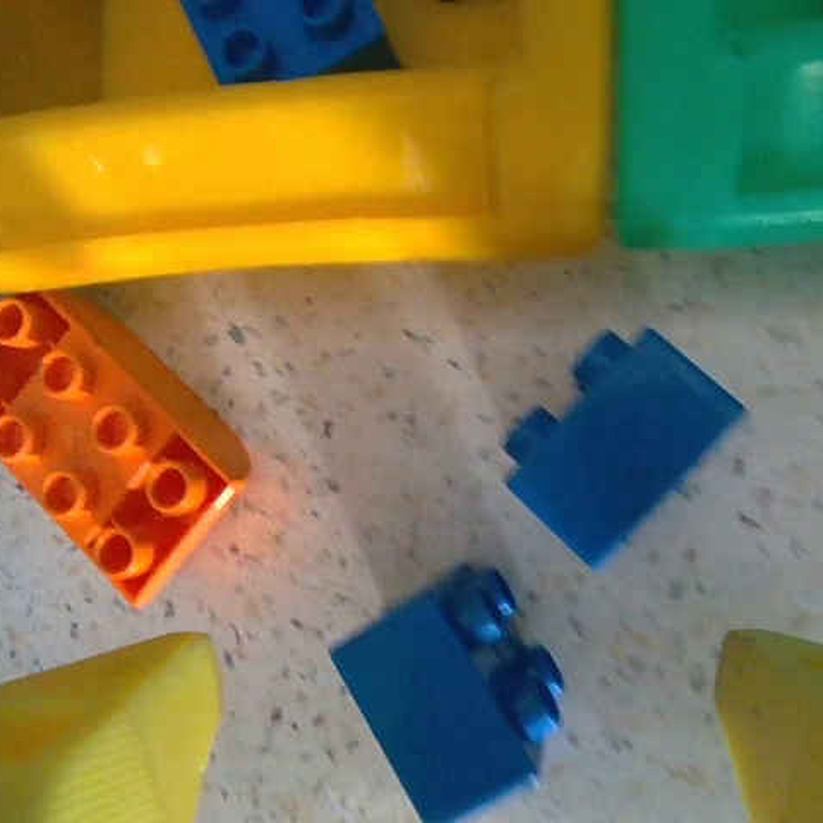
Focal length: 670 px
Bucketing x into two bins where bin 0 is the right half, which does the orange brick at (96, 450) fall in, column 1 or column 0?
Column 1.
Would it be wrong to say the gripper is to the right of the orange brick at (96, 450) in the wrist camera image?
No.
